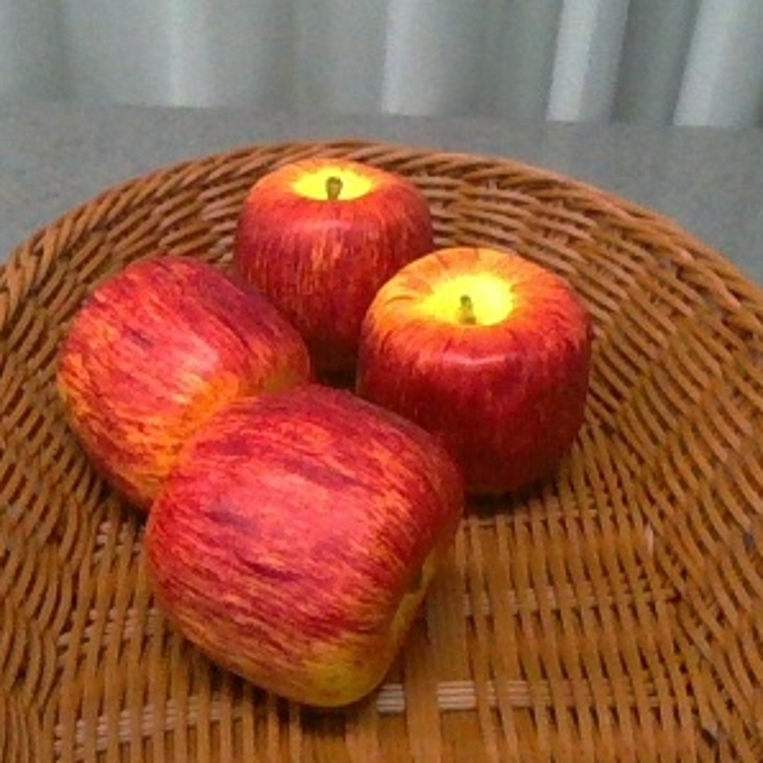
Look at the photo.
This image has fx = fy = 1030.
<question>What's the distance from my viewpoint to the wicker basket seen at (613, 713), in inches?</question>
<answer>Approximately 9.7 inches</answer>
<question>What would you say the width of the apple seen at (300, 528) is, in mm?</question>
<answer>Approximately 62 millimeters</answer>
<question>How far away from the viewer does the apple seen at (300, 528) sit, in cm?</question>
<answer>Approximately 21.6 centimeters</answer>
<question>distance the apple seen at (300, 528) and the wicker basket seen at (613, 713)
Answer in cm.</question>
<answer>Approximately 9.7 centimeters</answer>
